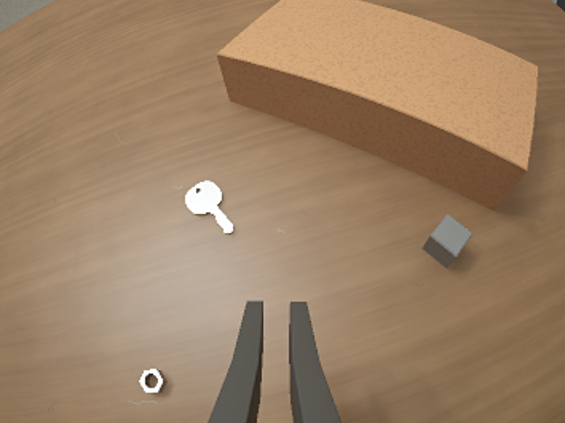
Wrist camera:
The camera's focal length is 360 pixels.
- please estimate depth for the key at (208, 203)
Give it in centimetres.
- 22.9 cm
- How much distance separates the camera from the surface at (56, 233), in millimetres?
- 235 mm
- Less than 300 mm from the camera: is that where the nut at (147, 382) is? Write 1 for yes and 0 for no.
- 1
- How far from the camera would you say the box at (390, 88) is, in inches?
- 8.0 in
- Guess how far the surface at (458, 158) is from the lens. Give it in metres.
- 0.195 m
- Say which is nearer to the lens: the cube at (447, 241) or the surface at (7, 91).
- the cube at (447, 241)
